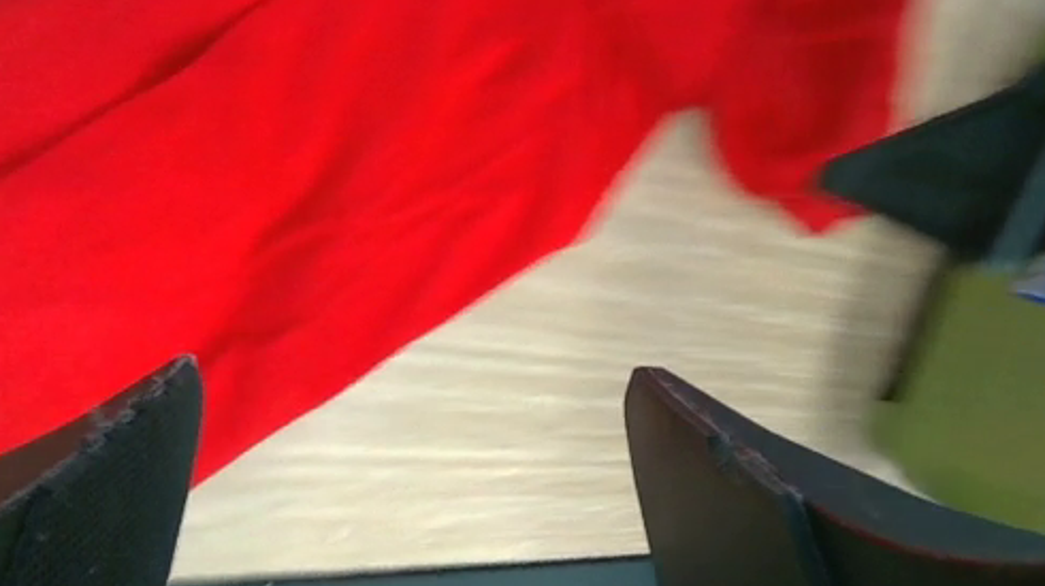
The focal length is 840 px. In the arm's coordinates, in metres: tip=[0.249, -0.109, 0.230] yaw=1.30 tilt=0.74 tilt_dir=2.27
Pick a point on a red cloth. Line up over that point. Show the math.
Red cloth: at (254, 143)
Spot straight below the gripper: (179, 187)
Offset right in the picture ≈ 0.030 m
Offset up in the picture ≈ 0.016 m
Picture right, in the arm's axes = (cos(yaw), sin(yaw)) = (cos(1.30), sin(1.30)) = (0.267, 0.964)
Picture up, in the arm's axes = (-sin(yaw), cos(yaw)) = (-0.964, 0.267)
Move = offset right * picture right + offset up * picture up = 0.030 * (0.267, 0.964) + 0.016 * (-0.964, 0.267) = (-0.007, 0.033) m
New position = tip + move = (0.249, -0.109) + (-0.007, 0.033) = (0.242, -0.076) m
Distance to move = sqrt((-0.007)^2 + 0.033^2) = 0.034 m
Lined up already (within 0.02 m)? 0.034 >= 0.02, so no
